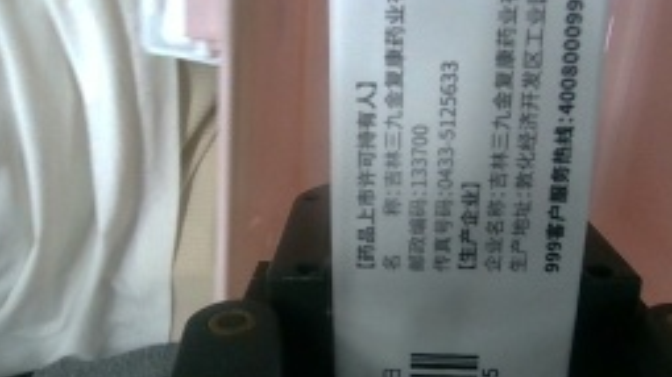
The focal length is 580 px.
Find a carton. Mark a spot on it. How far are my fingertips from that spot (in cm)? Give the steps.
Where the fingertips would meet: pixel (415, 238), depth ≈ 11.2 cm
Carton: pixel (451, 154), depth ≈ 6.6 cm
Ahead = object depth − fingertip depth = 6.6 − 11.2 = -4.6 cm
Right of the fingertips ≈ 0.1 cm
Down from the fingertips ≈ -1.2 cm
Total distance = √(ahead² + right² + down²) = √((-4.6)² + 0.1² + (-1.2)²) = 4.8 cm
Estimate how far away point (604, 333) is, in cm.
7.8
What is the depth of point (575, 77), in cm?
6.3
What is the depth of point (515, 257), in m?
0.070
